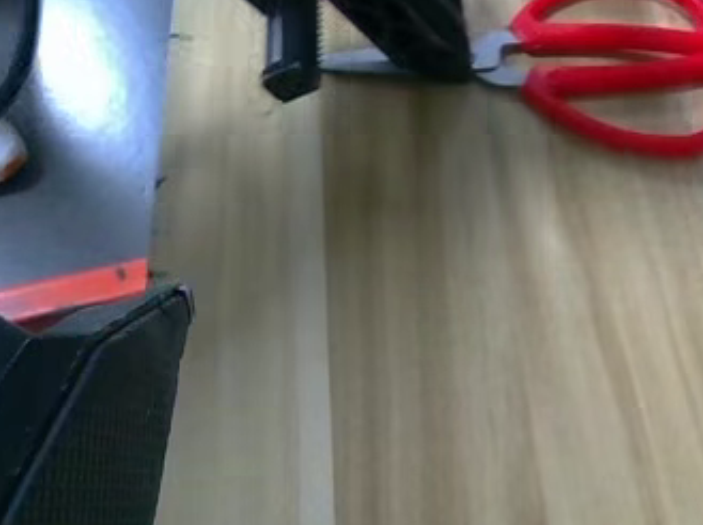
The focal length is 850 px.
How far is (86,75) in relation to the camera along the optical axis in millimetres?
1080

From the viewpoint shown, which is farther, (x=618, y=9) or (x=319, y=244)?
(x=618, y=9)

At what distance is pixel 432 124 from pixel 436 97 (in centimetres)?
1.3

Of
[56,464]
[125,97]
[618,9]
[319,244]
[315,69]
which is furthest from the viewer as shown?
[125,97]

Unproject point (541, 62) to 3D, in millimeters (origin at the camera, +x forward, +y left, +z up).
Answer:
(303, -69, 73)

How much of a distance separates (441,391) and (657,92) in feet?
0.467

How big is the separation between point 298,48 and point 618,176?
12.1 cm

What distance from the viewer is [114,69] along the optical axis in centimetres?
108.8

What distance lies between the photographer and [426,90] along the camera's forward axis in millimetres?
295

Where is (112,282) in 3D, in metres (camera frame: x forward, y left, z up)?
(0.953, 0.263, -0.022)

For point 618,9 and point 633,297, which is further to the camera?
point 618,9

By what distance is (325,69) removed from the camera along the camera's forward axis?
29.8cm

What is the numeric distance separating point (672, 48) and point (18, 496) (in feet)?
0.961

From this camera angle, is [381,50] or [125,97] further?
[125,97]

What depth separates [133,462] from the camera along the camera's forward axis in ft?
0.278

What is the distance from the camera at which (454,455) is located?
0.760ft

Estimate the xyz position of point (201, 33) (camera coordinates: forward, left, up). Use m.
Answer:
(0.306, 0.054, 0.083)

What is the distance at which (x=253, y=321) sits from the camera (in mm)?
249

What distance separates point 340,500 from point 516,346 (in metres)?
0.068

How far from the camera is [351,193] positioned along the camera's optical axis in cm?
27.3

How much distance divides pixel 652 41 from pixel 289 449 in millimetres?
195

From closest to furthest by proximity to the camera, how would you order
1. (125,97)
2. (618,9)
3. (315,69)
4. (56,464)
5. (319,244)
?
(56,464) < (315,69) < (319,244) < (618,9) < (125,97)

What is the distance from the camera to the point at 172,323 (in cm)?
9.9
